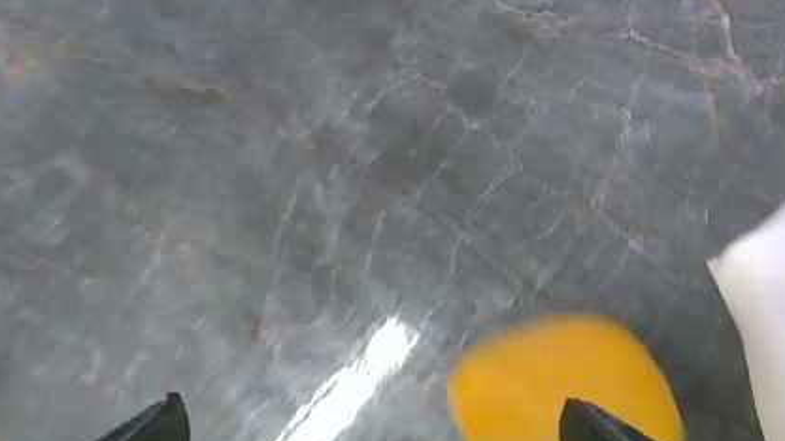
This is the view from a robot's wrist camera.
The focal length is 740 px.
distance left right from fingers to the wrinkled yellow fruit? It's 3.9 cm right.
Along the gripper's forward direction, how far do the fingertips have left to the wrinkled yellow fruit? About 4.0 cm, forward only.
